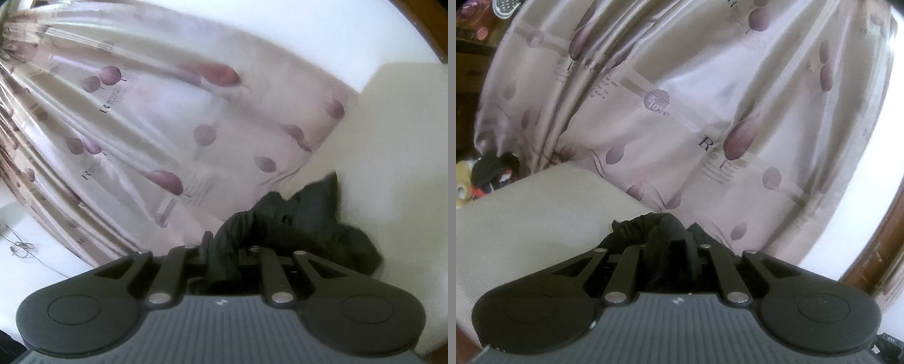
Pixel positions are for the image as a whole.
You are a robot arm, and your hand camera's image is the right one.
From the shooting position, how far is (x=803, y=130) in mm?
612

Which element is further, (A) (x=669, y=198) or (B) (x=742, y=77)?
(A) (x=669, y=198)

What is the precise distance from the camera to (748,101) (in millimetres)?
591

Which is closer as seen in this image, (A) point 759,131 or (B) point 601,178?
(A) point 759,131

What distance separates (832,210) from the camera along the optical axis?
716mm

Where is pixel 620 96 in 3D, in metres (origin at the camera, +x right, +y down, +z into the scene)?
(-0.181, -0.281, 0.572)

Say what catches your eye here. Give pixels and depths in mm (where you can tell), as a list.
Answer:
- pale satin curtain (680, 98): 609 mm
- black garment (657, 232)

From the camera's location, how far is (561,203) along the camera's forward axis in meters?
0.460

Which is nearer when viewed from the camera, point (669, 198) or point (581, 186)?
point (581, 186)

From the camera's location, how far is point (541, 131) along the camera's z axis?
1.880ft

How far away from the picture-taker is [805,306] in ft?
0.159

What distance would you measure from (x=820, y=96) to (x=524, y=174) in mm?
1156

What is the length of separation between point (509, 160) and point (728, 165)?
2.861ft

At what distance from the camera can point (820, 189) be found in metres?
0.663

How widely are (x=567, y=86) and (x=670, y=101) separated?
34.5 cm

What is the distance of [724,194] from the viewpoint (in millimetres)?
696

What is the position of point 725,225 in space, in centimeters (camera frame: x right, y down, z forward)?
(17.1, 13.3, 74.6)

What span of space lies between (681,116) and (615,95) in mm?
216
